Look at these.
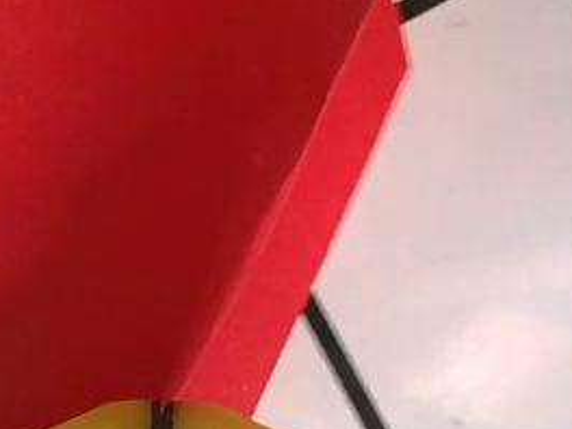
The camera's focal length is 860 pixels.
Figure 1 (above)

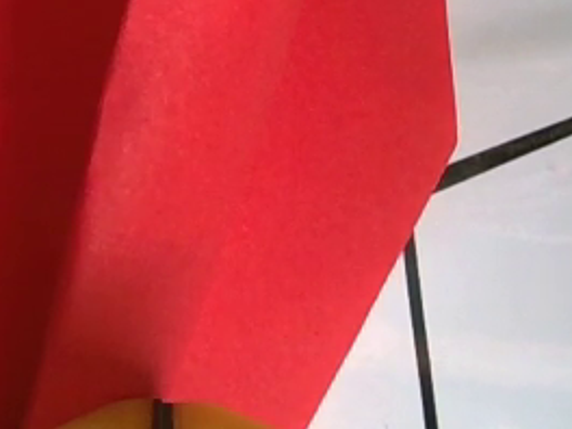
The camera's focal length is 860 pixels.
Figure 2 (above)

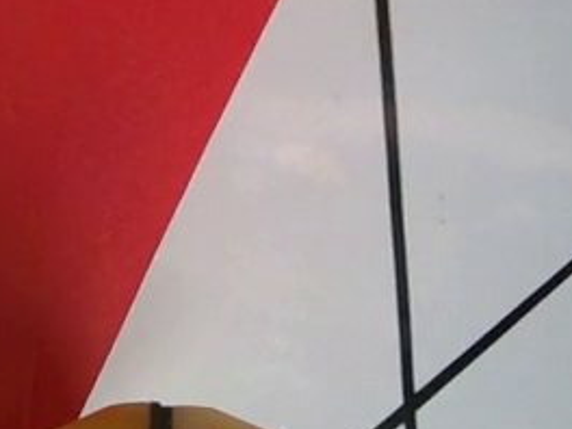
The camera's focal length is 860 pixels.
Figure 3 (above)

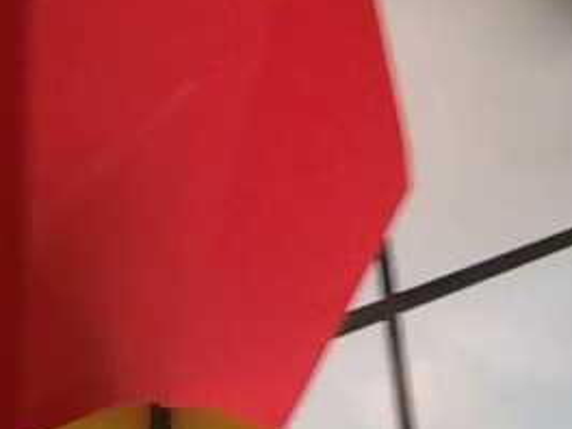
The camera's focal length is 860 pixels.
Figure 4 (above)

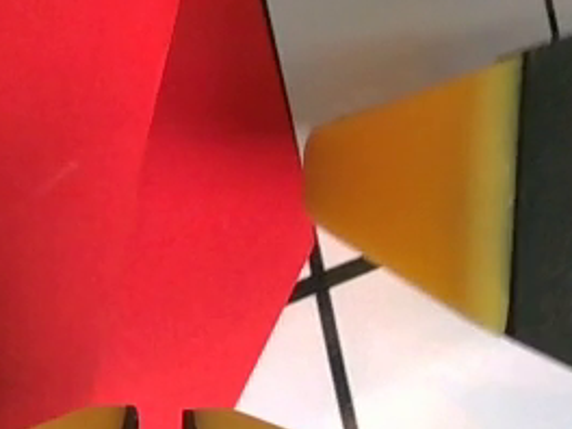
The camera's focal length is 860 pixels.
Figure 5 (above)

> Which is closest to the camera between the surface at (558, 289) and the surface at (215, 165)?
Should be the surface at (558, 289).
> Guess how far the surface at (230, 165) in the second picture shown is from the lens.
Roughly 9.8 cm from the viewpoint.
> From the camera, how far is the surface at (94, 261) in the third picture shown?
Somewhere near 10.4 cm.
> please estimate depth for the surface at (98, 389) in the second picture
That's 9.1 cm.
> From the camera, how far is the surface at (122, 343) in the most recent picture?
14.8 cm, roughly.
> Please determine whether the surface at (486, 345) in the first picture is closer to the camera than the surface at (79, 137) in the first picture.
no
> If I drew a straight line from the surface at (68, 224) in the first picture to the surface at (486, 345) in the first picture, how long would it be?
approx 7.7 cm
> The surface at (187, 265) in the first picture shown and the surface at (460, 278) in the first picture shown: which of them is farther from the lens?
That would be the surface at (460, 278) in the first picture shown.
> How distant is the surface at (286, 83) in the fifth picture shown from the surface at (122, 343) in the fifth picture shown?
Roughly 6.4 cm in a straight line.
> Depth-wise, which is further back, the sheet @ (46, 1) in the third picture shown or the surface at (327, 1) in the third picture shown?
Probably the surface at (327, 1) in the third picture shown.
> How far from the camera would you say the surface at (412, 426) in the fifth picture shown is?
The surface at (412, 426) in the fifth picture shown sits about 19.9 cm away.
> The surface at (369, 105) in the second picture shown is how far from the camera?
The depth is 13.2 cm.
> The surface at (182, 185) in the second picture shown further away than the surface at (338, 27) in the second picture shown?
no
